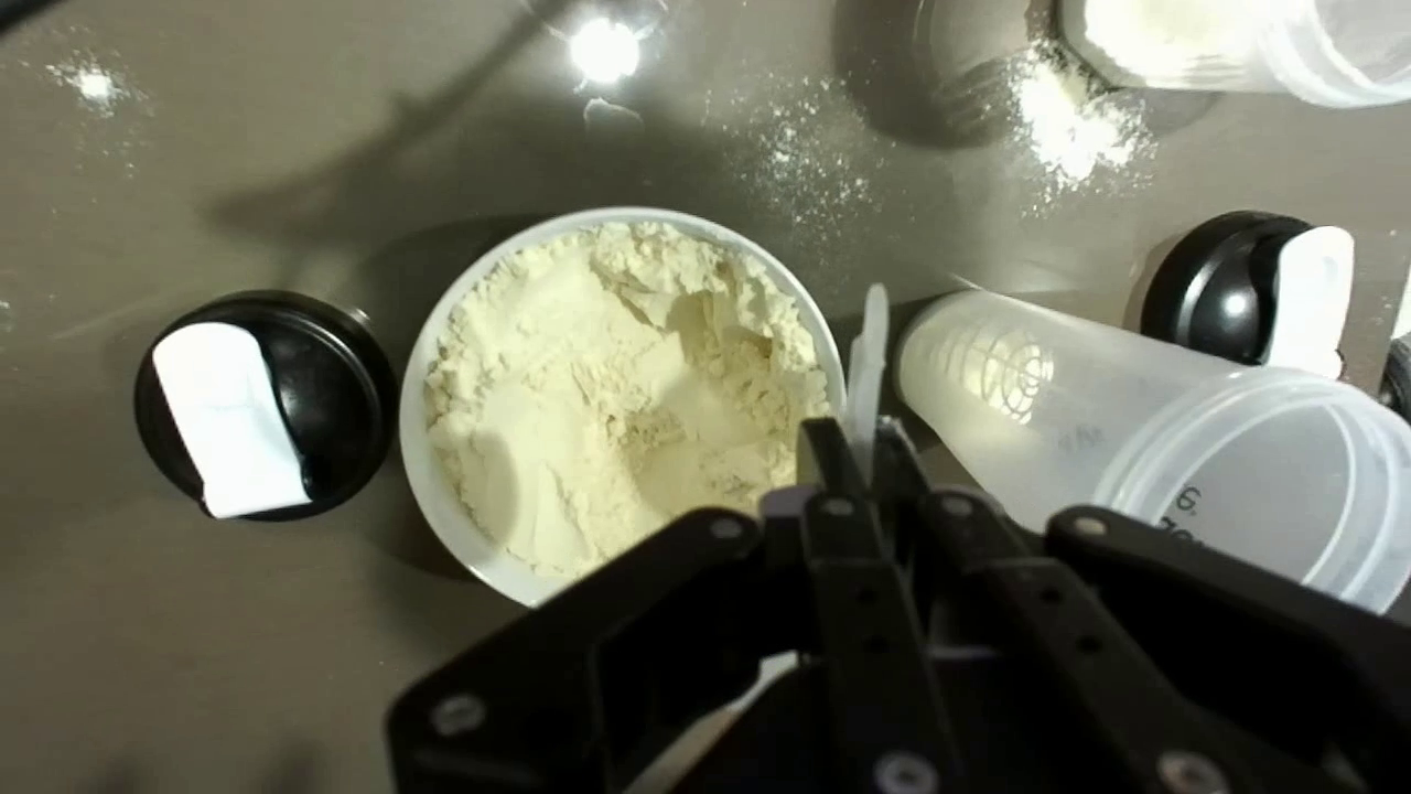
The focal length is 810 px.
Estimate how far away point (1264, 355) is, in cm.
37.1
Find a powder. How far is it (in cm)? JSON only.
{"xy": [624, 382], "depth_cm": 33.7}
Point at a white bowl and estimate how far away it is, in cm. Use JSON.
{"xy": [507, 575], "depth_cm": 30.8}
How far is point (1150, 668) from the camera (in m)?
0.084
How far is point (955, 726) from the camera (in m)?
0.085
